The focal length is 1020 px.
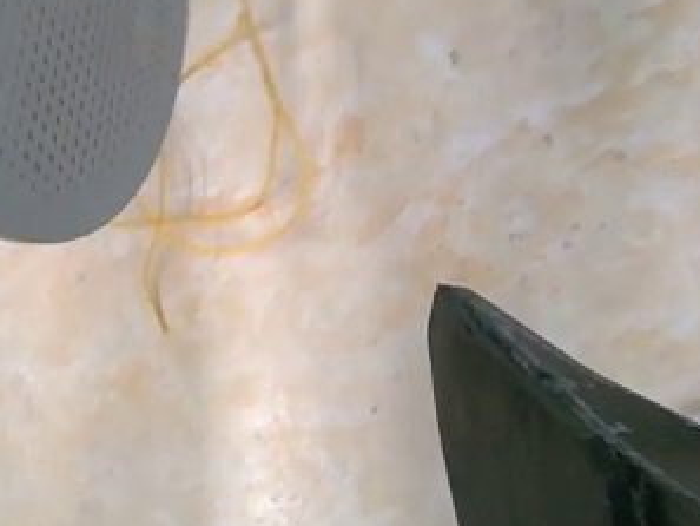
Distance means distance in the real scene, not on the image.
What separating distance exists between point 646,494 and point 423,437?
0.35 metres

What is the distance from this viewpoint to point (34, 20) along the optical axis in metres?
0.20

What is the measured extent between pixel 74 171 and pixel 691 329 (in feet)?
0.85

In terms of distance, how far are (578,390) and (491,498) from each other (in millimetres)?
23

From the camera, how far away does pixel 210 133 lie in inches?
19.44

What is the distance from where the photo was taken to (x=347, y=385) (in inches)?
17.65

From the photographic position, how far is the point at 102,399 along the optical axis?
19.88 inches

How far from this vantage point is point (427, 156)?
1.455 ft

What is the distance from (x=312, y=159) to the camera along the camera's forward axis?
0.47 m

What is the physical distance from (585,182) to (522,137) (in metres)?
0.03

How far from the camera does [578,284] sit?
411mm

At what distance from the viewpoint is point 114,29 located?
234 millimetres

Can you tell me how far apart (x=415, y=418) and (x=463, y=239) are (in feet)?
0.25

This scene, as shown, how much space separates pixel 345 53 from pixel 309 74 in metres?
0.02

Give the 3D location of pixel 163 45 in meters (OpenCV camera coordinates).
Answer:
(-0.050, -0.058, 0.266)

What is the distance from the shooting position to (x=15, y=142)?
189mm

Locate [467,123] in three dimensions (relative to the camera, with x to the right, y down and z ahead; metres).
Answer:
(0.049, -0.059, 0.437)

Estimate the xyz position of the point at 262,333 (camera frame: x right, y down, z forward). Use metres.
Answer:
(-0.041, 0.032, 0.470)
